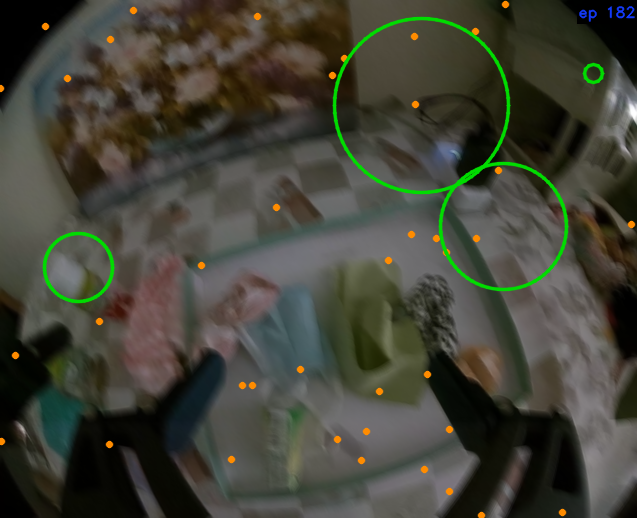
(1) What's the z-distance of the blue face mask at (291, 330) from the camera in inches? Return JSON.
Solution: {"answer_in": 7.8}
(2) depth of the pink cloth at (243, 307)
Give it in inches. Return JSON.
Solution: {"answer_in": 7.0}
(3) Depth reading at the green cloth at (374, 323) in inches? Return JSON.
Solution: {"answer_in": 7.2}
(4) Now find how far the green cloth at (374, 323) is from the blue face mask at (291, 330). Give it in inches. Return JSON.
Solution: {"answer_in": 2.7}
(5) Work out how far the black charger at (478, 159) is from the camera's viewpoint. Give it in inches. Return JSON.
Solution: {"answer_in": 8.5}
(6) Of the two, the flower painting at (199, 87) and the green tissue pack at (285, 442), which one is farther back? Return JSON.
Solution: {"answer": "flower painting"}
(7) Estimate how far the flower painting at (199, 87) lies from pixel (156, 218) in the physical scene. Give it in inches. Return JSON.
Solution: {"answer_in": 8.5}
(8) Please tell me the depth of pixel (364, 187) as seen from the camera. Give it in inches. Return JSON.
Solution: {"answer_in": 11.5}
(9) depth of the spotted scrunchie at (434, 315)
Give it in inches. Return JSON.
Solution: {"answer_in": 7.6}
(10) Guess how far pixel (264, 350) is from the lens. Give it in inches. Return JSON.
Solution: {"answer_in": 7.9}
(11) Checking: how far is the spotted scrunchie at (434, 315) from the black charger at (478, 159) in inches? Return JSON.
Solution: {"answer_in": 7.5}
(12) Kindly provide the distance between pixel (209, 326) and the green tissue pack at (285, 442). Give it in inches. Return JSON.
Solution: {"answer_in": 4.4}
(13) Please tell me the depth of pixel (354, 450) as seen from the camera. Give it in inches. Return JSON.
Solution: {"answer_in": 6.8}
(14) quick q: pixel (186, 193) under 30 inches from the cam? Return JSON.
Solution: {"answer": true}
